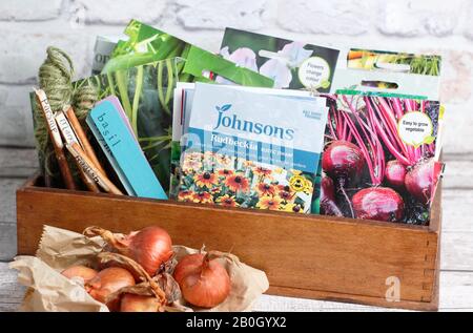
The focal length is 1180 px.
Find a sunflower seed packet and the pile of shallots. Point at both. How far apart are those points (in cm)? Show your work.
Sunflower seed packet: pixel (251, 148), depth ≈ 90.8 cm
Pile of shallots: pixel (150, 273), depth ≈ 86.2 cm
Gap across the image ≈ 11.8 cm
Depth gap = 90.8 − 86.2 = 4.6 cm
Distance = √(gap across the image² + depth gap²) = √(11.8² + 4.6²) = 12.7 cm
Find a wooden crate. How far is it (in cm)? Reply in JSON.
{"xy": [263, 243], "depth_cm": 89.4}
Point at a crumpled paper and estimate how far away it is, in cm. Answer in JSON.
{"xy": [87, 251], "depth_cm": 89.6}
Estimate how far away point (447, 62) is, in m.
1.107
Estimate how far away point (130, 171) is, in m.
0.931
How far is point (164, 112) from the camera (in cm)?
95.5
